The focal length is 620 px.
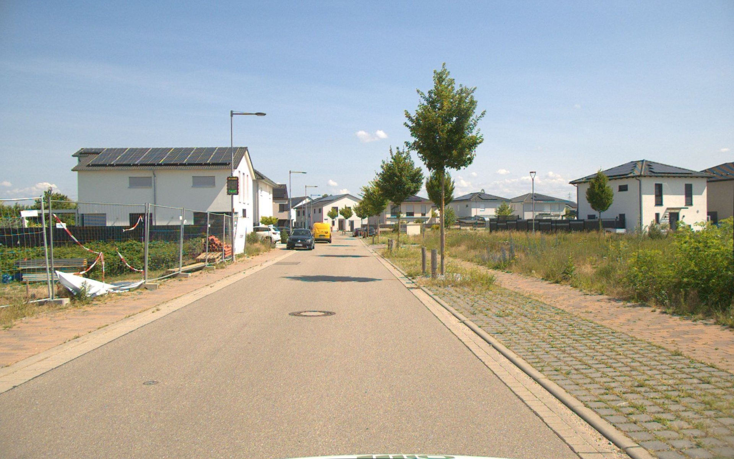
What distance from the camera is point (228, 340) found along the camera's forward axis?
8.39 m

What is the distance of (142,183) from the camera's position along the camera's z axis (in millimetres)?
44480

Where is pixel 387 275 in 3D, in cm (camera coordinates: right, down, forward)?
(47, 156, 2016)

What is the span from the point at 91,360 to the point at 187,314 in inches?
146

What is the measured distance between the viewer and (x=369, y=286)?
16416 millimetres

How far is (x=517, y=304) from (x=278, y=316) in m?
4.59

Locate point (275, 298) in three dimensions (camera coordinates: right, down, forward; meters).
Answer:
(-2.13, 1.51, 13.50)

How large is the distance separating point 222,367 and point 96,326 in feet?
11.8

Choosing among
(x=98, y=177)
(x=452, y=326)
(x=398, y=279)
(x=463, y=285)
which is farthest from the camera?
(x=98, y=177)

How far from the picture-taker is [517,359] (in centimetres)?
723

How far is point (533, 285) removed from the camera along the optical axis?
15220 millimetres

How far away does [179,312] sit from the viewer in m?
11.2

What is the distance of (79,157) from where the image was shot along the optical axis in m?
47.0

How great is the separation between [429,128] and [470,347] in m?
11.0

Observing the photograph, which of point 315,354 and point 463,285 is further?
point 463,285

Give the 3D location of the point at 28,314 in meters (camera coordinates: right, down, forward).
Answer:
(-5.73, 1.40, 10.26)

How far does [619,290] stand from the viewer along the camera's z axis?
1247 cm

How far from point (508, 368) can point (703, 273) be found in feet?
19.3

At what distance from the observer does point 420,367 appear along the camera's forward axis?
22.5ft

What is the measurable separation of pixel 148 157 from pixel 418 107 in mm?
33652

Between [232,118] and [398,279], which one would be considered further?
[232,118]

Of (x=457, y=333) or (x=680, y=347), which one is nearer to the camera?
(x=680, y=347)

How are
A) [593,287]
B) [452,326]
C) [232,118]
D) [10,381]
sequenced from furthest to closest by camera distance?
[232,118]
[593,287]
[452,326]
[10,381]
